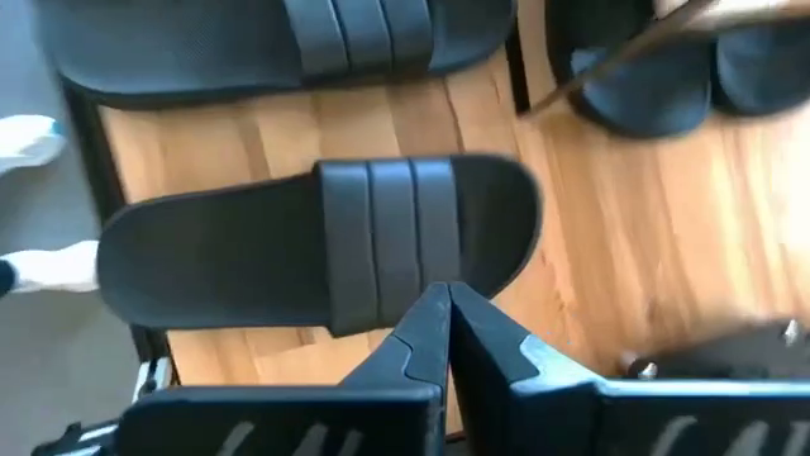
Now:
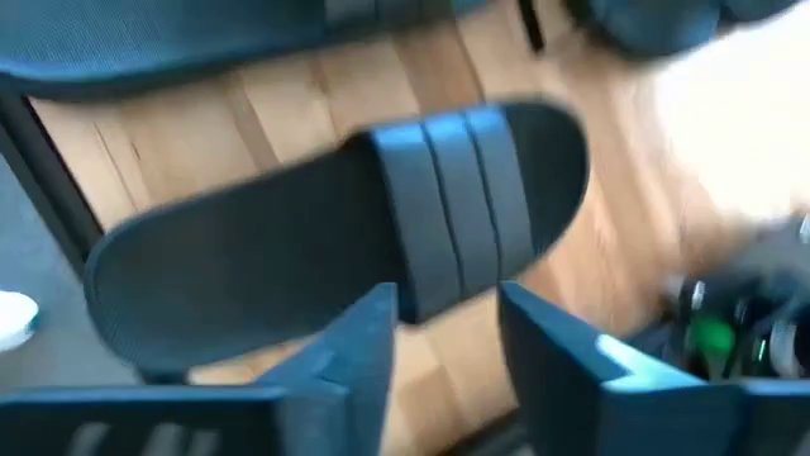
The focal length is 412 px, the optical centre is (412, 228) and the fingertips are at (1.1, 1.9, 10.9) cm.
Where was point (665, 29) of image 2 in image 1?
[648, 112]
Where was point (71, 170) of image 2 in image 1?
[116, 158]
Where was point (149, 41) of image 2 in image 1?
[176, 70]
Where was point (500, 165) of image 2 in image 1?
[436, 207]
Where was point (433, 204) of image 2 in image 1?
[362, 231]
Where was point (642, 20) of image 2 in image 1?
[623, 100]
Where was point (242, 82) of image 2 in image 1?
[254, 110]
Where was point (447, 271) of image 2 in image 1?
[366, 293]
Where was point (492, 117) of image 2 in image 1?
[438, 166]
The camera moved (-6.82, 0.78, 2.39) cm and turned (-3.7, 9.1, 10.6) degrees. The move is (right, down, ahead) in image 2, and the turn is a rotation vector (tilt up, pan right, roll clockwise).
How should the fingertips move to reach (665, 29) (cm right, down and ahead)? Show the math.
Same point in image 1: (648, 112)
Lens distortion: small
Corrected for the turn = (648, 112) rotated by (3.7, -9.1, -10.6) degrees = (546, 58)
Parallax in x = 546 - 665 = -119 px
Pixels from centre = 546 - 412 = 134 px
Depth = (focal length * move right - pixels from centre * move ahead) / parallax = (412 * (-6.82) - 134 * 2.39) / (-119) = (-2809.84 - 320.26) / (-119) = -3130.1 / (-119) = 26.3 cm
Right of the camera: about 16.3 cm
Down from the camera: about -12.8 cm
Offset = (right, down, depth) - fingertips = (16.3, -12.8, 26.3) - (1.1, 1.9, 10.9) = (15.2, -14.7, 15.4) cm
Between the fingers? no
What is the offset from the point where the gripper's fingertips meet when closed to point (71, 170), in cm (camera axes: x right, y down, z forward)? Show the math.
Same point in image 1: (116, 158)
Lens distortion: small
Corrected for the turn = (116, 158) rotated by (3.7, -9.1, -10.6) degrees = (-13, 189)
Parallax in x = -13 - 71 = -84 px
Pixels from centre = -13 - 412 = -425 px
Depth = (focal length * move right - pixels from centre * move ahead) / parallax = (412 * (-6.82) - (-425) * 2.39) / (-84) = (-2809.84 - (-1015.75)) / (-84) = -1794.09 / (-84) = 21.4 cm
Right of the camera: about -18.0 cm
Down from the camera: about -3.0 cm
Offset = (right, down, depth) - fingertips = (-18.0, -3.0, 21.4) - (1.1, 1.9, 10.9) = (-19.1, -4.9, 10.5) cm
Between the fingers? no
